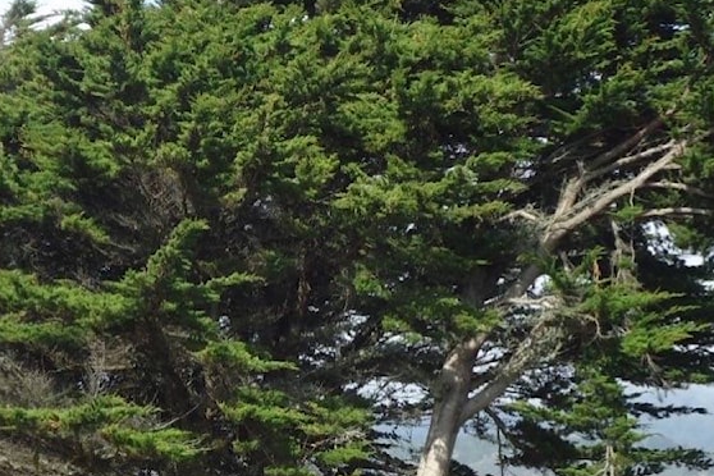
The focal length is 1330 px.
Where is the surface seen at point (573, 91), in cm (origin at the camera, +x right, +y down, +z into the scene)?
(338, -228, 2126)

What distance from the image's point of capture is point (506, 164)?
2081 cm

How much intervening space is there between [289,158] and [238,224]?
1953mm

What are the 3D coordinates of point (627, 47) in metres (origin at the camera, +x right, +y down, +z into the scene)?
(4.20, -2.95, 21.27)

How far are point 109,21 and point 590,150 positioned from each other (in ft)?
26.2

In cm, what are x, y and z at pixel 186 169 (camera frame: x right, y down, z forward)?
(-248, -99, 1928)

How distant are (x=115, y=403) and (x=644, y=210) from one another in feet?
28.6

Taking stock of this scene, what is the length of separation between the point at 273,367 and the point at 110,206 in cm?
400

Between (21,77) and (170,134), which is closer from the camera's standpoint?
(170,134)

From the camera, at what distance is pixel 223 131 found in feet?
63.8

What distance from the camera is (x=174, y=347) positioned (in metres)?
19.2

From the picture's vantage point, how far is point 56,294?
18.4 meters

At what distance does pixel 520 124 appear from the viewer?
20516 millimetres

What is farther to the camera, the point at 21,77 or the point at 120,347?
the point at 21,77

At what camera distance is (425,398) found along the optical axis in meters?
21.6

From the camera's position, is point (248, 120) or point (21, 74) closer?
point (248, 120)

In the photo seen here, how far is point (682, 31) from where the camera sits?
823 inches

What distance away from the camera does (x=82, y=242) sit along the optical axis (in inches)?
834

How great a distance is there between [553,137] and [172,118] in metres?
6.21

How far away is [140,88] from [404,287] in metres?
4.91

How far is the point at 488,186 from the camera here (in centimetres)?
1956
